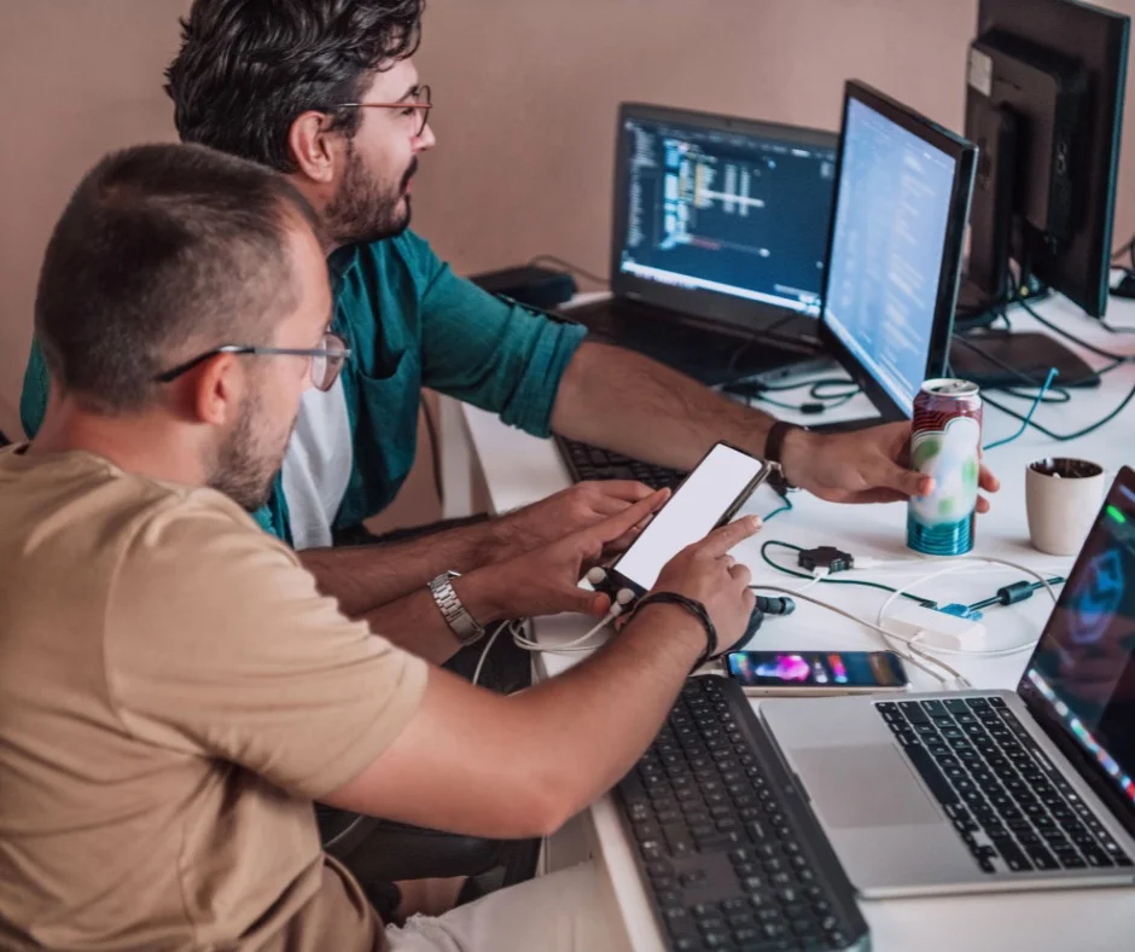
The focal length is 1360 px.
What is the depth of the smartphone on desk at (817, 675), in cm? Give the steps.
Edges: (727, 673), (906, 673)
Physical size: about 16.6 cm
Size in pixels = 906 - 727 = 179 px
Distance from the camera = focal length * physical size / size in pixels = 1360 * 16.6 / 179 = 126.1 cm
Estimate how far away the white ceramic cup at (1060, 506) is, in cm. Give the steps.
Edges: (1065, 457), (1065, 556)
Physical size: about 10.8 cm
Size in pixels = 556 - 457 = 99 px
Distance from the camera = focal length * physical size / size in pixels = 1360 * 10.8 / 99 = 148.4 cm
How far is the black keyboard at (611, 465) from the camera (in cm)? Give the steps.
Edges: (554, 443), (684, 479)
Physical size: about 17.5 cm
Size in pixels = sqrt((684 - 554)^2 + (479 - 443)^2) = 135 px
Distance from the camera = focal length * physical size / size in pixels = 1360 * 17.5 / 135 = 176.3 cm
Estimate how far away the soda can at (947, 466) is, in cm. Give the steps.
Edges: (950, 378), (941, 556)
Physical size: about 19.2 cm
Size in pixels = sqrt((950 - 941)^2 + (556 - 378)^2) = 178 px
Distance from the camera = focal length * physical size / size in pixels = 1360 * 19.2 / 178 = 146.7 cm
